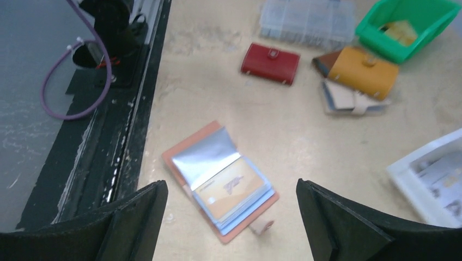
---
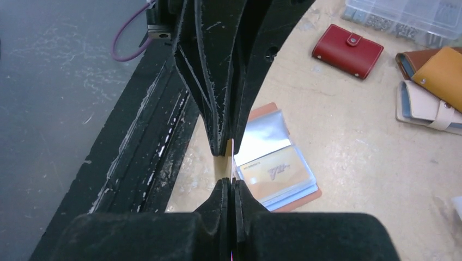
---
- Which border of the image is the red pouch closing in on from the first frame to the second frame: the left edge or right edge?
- right edge
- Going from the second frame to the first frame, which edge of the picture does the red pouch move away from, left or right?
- right
